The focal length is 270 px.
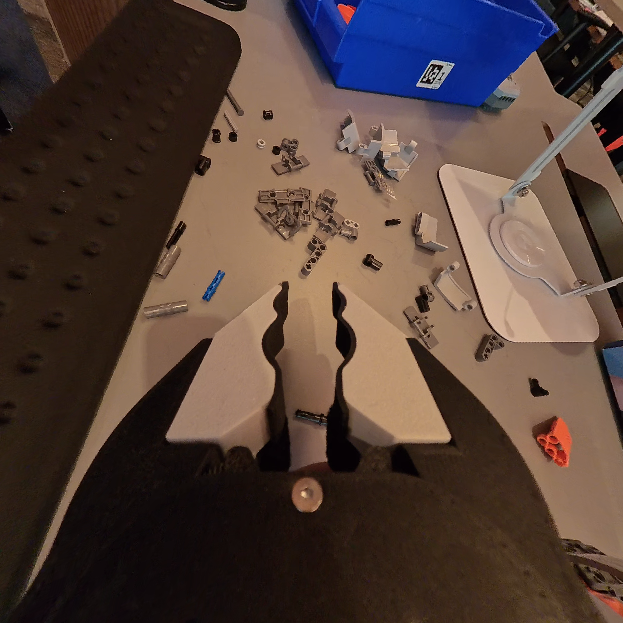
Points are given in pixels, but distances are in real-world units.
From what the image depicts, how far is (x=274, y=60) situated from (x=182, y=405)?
0.388 m

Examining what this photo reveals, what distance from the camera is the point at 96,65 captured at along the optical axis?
7.70 inches

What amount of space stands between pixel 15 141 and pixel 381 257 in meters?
0.260

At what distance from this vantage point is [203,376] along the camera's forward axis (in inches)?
3.07

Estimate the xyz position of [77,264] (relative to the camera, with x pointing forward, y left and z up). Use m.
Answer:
(0.144, 0.127, 0.025)

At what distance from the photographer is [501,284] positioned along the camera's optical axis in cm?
27.7

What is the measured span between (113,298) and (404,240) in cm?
24.0

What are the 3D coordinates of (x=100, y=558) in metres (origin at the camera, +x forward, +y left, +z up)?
(0.041, 0.033, -0.039)

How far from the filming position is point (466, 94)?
391 mm

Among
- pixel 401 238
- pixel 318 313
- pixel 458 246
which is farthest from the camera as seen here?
pixel 458 246

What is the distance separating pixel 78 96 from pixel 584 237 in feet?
1.889

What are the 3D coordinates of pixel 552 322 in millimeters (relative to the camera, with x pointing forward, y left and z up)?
(279, -251, -12)

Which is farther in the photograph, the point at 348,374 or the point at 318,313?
the point at 318,313

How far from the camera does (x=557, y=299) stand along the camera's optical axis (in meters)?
0.297

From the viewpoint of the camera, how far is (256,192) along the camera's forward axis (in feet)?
0.742

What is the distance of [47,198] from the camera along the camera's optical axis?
5.92 inches

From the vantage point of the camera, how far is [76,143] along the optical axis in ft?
0.551

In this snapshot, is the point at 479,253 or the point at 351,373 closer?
the point at 351,373

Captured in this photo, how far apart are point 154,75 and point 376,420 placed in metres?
0.293

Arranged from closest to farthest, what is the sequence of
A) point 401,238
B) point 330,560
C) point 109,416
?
point 330,560
point 109,416
point 401,238

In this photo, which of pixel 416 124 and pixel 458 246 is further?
pixel 416 124

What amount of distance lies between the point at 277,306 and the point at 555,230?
43.0 centimetres

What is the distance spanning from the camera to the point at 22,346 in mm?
123
